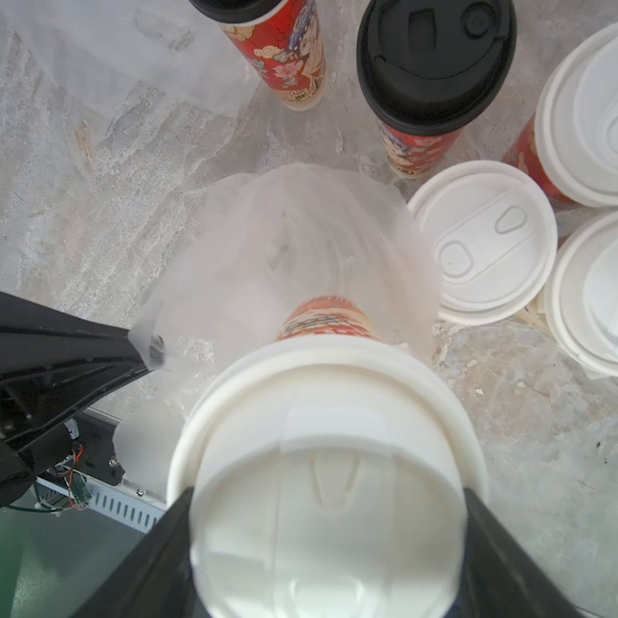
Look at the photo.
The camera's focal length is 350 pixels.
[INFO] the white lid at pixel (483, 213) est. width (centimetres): 7.0
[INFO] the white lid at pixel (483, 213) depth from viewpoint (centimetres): 19.4
